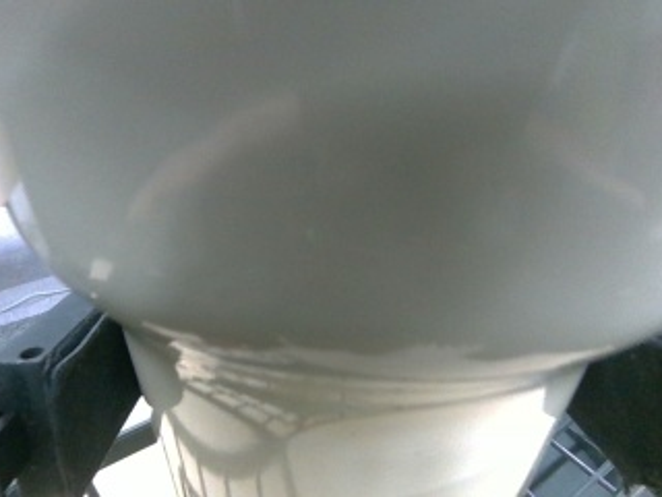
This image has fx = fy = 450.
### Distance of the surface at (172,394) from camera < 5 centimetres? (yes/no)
No.

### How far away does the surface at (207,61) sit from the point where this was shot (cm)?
4.0 centimetres.

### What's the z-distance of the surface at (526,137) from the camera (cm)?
4.2 centimetres.

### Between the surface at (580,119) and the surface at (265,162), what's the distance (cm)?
3.0 centimetres.

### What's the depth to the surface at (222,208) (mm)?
47 millimetres.

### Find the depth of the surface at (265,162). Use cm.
4.4 centimetres.

